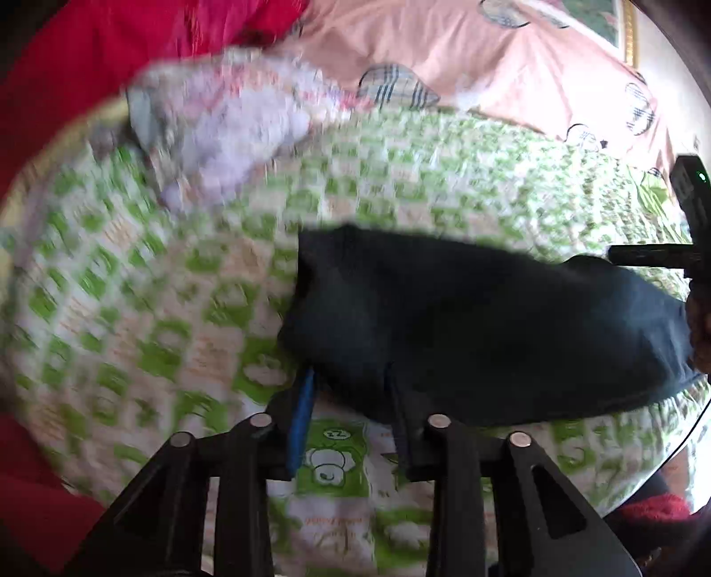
the pants at [467, 329] depth value (mm)	148
camera-to-bed at [133, 311] distance (mm)	170
the spot at pixel [321, 371] vs the spot at pixel [157, 116] nearer	spot at pixel [321, 371]
